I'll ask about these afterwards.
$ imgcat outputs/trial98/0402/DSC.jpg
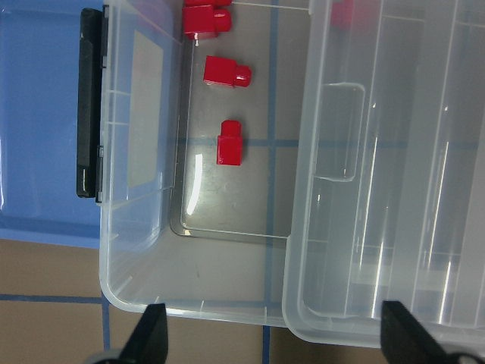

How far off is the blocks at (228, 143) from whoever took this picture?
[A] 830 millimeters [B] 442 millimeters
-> B
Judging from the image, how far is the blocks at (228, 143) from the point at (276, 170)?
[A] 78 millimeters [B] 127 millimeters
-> A
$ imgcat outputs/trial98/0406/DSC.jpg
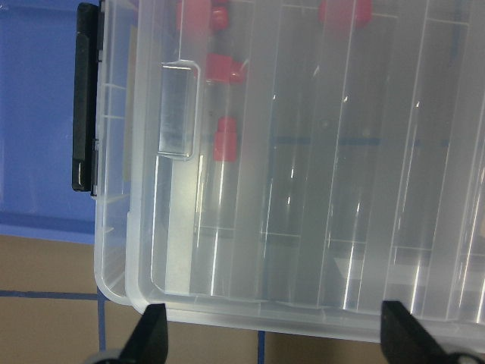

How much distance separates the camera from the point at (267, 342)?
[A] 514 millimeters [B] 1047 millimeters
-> A
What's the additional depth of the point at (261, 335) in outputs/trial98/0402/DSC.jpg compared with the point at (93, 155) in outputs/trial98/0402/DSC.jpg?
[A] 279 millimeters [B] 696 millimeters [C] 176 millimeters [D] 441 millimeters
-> C
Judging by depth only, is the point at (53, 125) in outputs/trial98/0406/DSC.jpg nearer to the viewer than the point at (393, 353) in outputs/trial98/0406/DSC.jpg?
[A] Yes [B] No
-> B
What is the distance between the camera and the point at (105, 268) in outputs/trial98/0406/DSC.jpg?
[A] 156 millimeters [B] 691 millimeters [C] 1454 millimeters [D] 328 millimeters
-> D
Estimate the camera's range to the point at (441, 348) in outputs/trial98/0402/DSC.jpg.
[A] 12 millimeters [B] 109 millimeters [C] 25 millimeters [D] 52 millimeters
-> B
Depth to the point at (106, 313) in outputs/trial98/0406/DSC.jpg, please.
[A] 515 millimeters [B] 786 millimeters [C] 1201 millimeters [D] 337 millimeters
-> A
